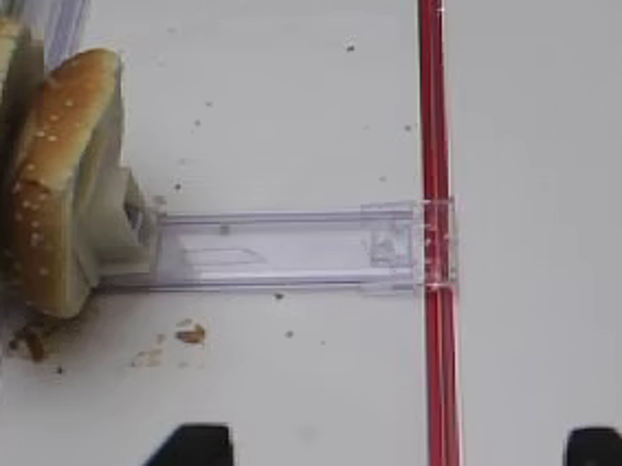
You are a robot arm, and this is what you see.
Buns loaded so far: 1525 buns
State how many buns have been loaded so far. So far, 1525 buns have been loaded.
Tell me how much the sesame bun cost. Can't tell from the photo.
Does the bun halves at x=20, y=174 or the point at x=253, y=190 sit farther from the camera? point at x=253, y=190
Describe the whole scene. A seeded bun stands on its side at the left, against a pale block on a clear plastic track. The track runs across a white surface scattered with crumbs to a red strip on the right. Two dark shapes, likely gripper fingertips, show at the bottom edge.
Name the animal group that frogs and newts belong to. Amphibians
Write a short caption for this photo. Sesame bun beside a clear plastic track
